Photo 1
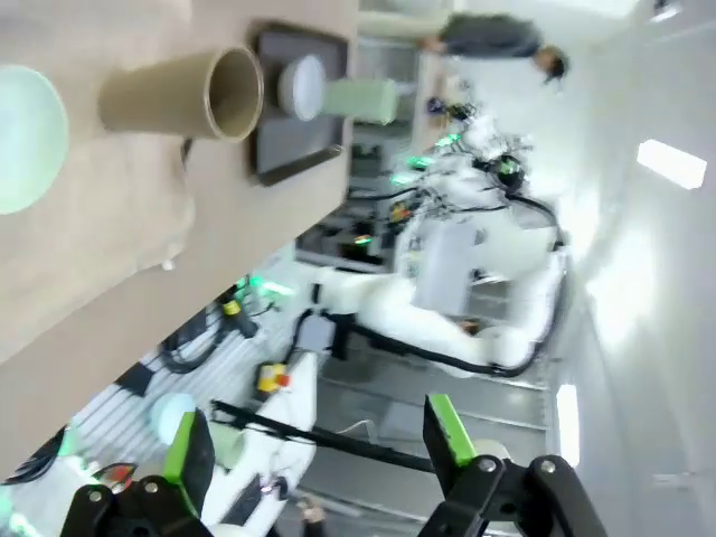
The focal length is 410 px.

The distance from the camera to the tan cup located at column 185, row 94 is 29 cm.
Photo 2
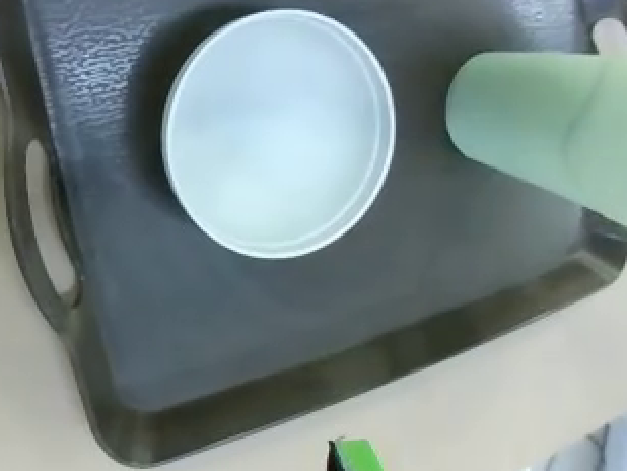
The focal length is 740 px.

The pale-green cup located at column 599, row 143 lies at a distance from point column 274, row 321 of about 20 cm.
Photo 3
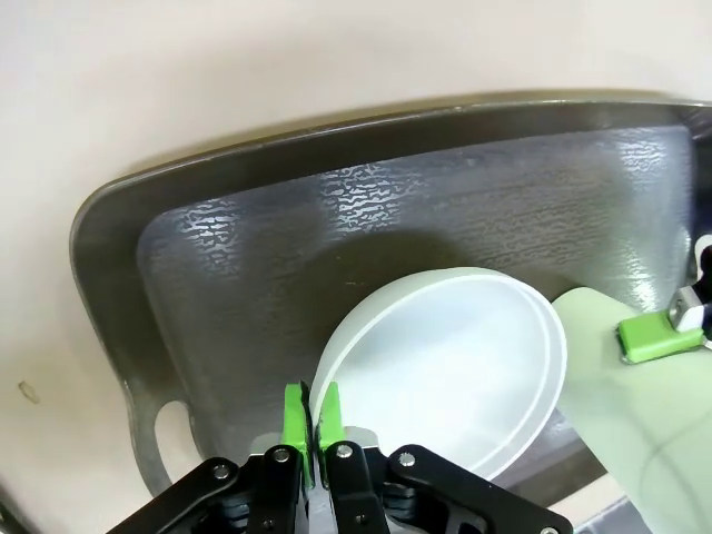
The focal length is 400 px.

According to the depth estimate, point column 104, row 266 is 14 cm from the camera.
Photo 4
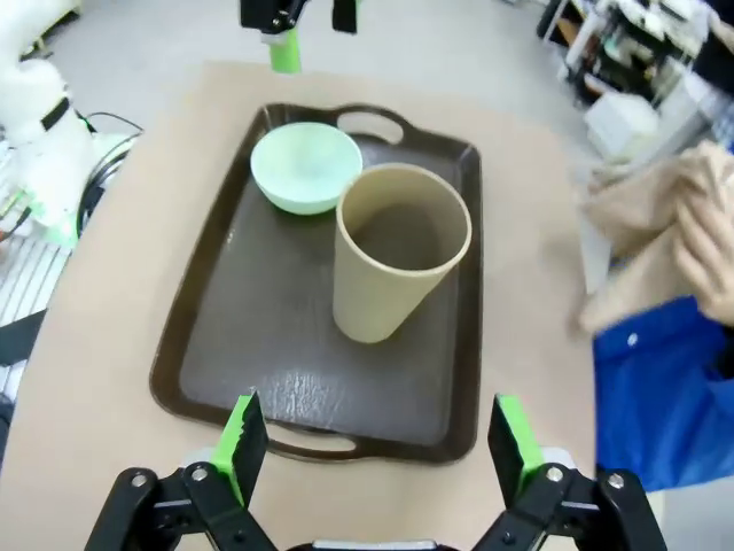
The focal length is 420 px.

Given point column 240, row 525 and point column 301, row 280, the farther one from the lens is point column 301, row 280.
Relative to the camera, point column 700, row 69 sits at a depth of 108 cm.
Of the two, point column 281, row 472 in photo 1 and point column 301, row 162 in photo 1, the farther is point column 281, row 472 in photo 1.
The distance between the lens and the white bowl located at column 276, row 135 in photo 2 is 38 cm.
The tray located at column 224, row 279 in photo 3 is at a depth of 17 cm.
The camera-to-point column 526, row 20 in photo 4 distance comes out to 274 cm.
